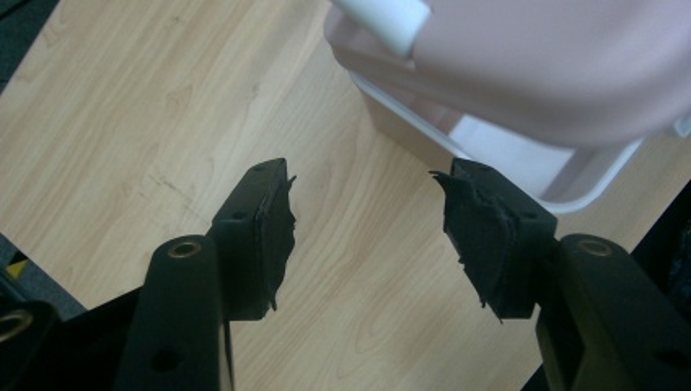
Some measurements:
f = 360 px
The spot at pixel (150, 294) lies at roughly 2.5 in from the camera.
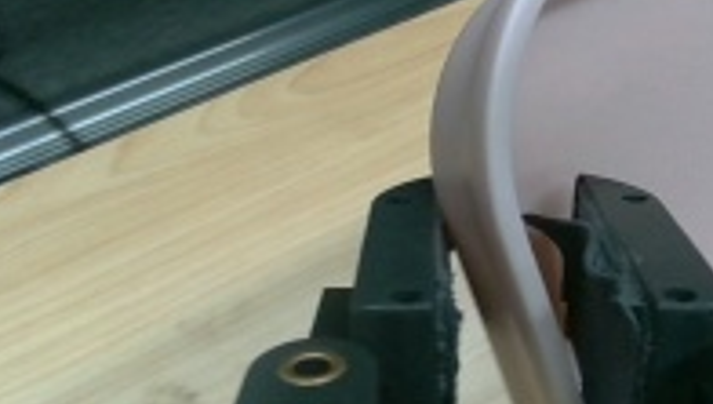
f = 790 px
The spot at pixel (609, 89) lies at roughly 5.5 in from the camera.
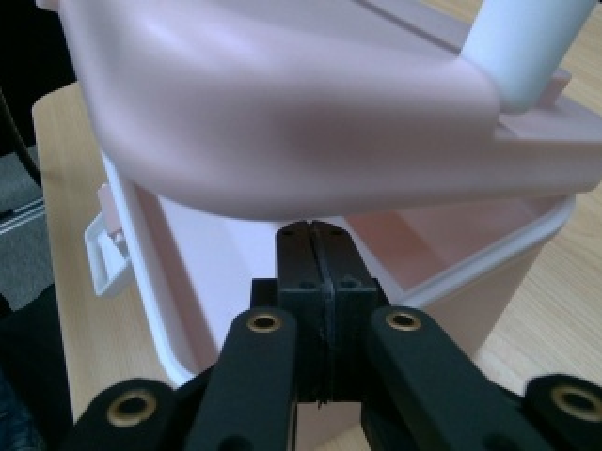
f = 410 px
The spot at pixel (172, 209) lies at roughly 8.1 in from the camera.
